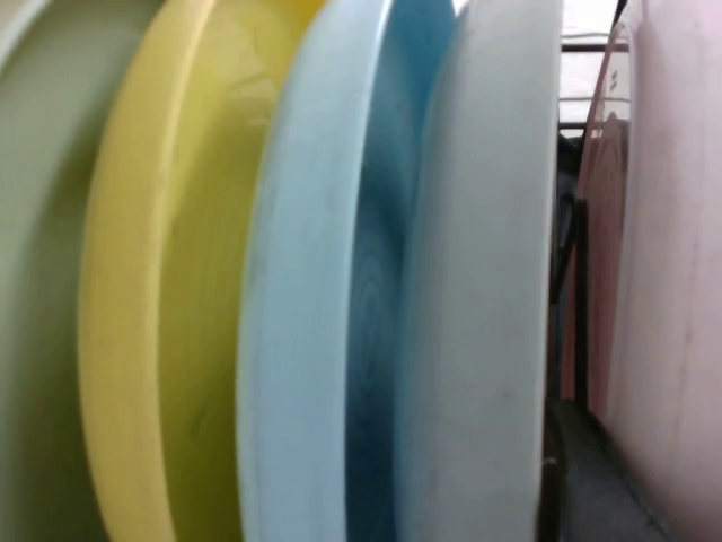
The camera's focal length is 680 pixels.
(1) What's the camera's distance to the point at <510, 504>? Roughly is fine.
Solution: 8 centimeters
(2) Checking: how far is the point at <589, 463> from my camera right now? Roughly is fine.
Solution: 9 centimeters
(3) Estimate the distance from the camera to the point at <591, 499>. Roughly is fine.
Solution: 8 centimeters
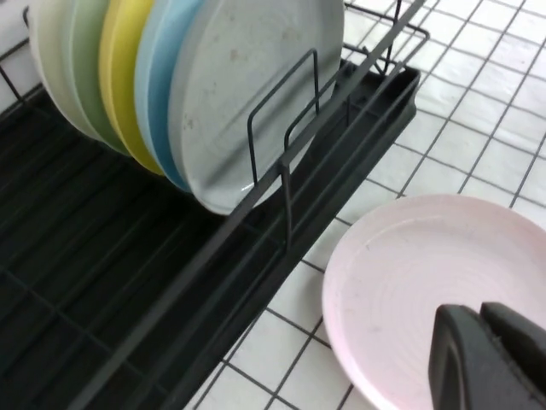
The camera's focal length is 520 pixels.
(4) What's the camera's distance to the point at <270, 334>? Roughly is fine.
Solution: 39 centimeters
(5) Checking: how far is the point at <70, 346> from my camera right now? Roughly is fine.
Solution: 38 centimeters
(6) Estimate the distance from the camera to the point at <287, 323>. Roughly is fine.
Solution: 40 centimeters
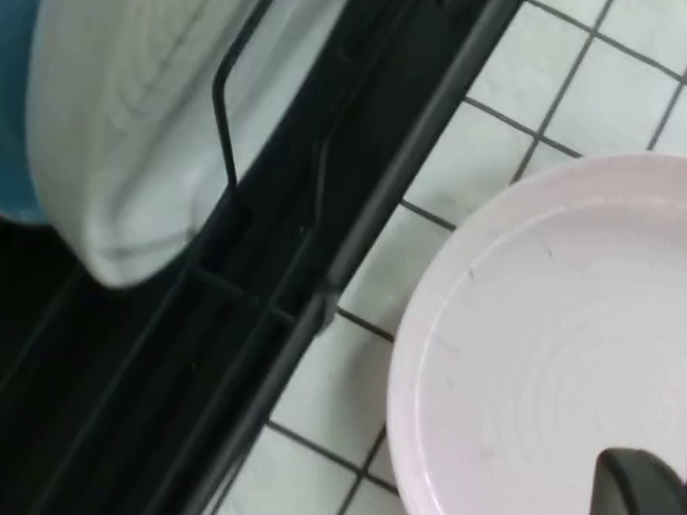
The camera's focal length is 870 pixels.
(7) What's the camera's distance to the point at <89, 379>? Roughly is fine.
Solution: 33 centimeters
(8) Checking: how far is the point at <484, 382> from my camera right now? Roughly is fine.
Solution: 34 centimeters
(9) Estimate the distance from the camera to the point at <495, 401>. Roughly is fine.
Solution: 33 centimeters
